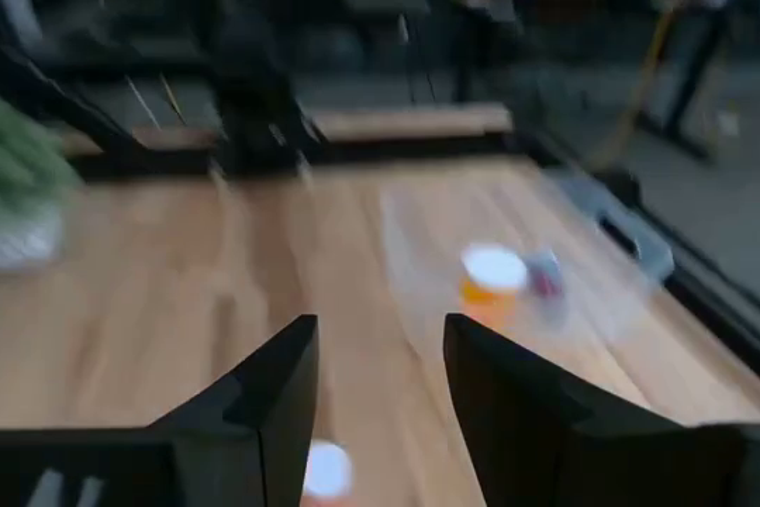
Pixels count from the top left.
Query: The white cap at (x=493, y=262) is how far from the camera? [centimeters] A rough figure will do.
Result: About 33 centimeters from the camera.
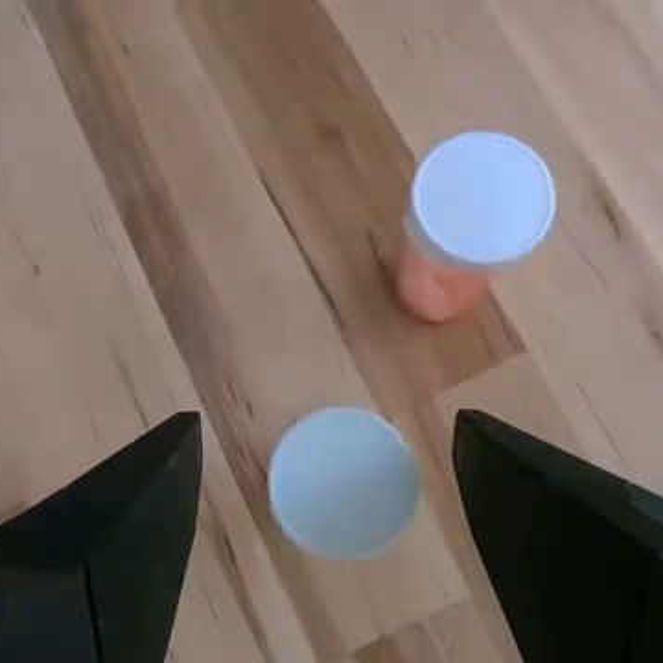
Query: The white cap at (x=481, y=192) is how far from the camera? [centimeters] A rough figure will do.
Result: About 11 centimeters from the camera.
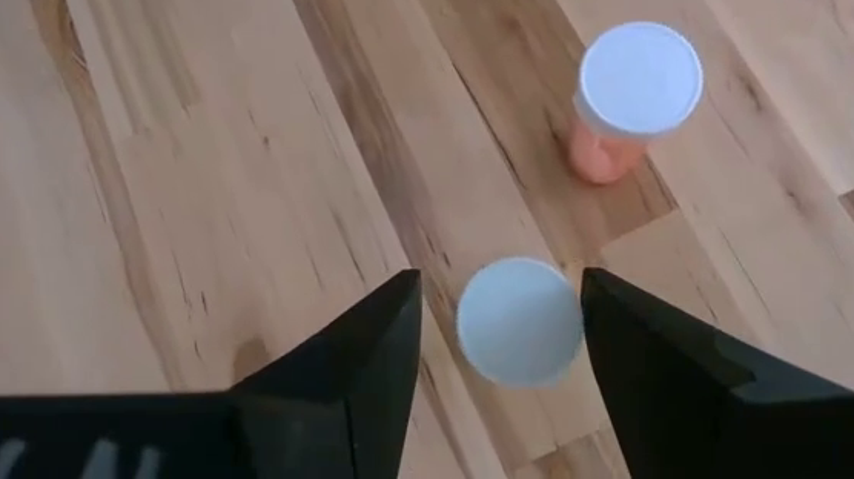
Query: The white cap at (x=641, y=79) is how far from the camera? [centimeters] A rough figure will do.
Result: About 11 centimeters from the camera.
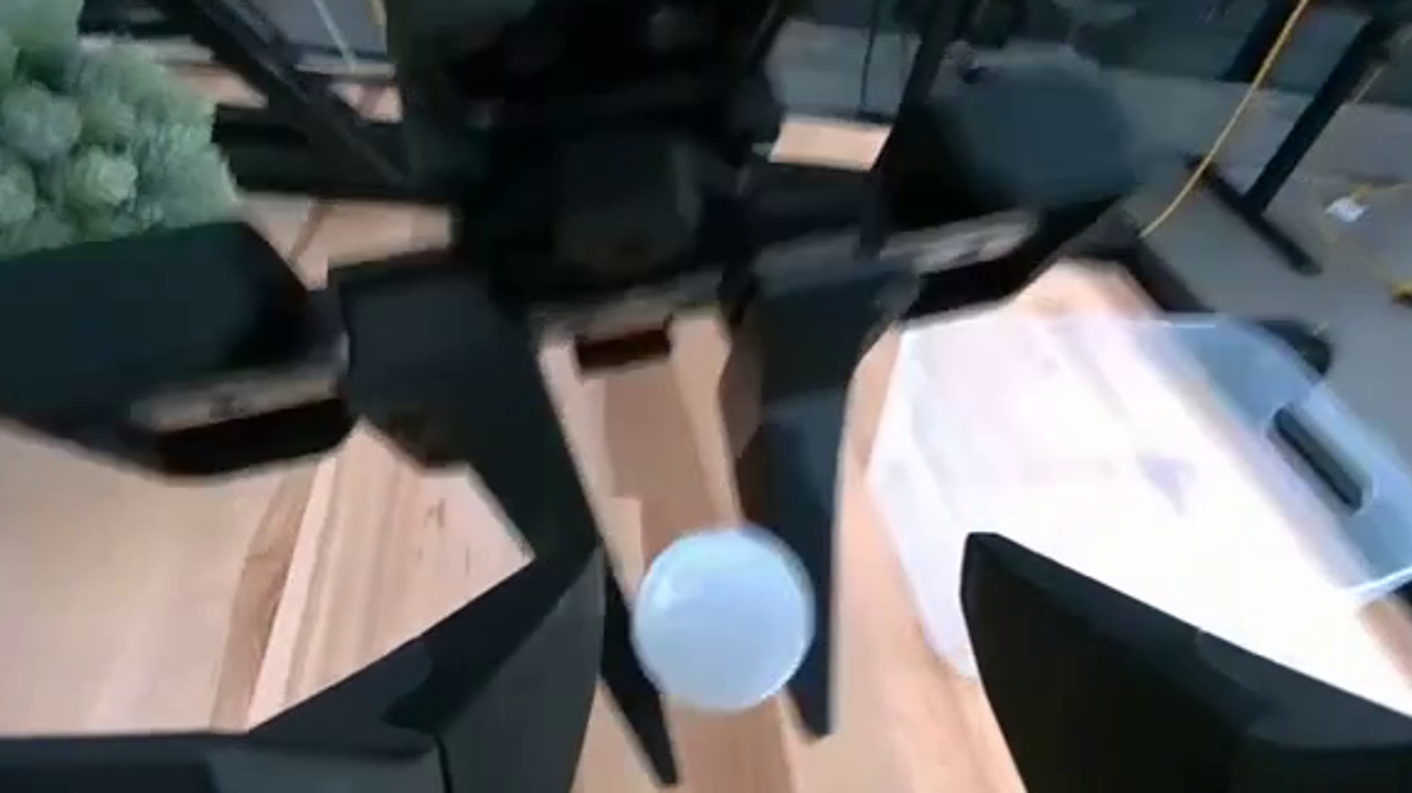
Query: The white cap is how far from the camera? [centimeters] A rough figure will do.
Result: About 12 centimeters from the camera.
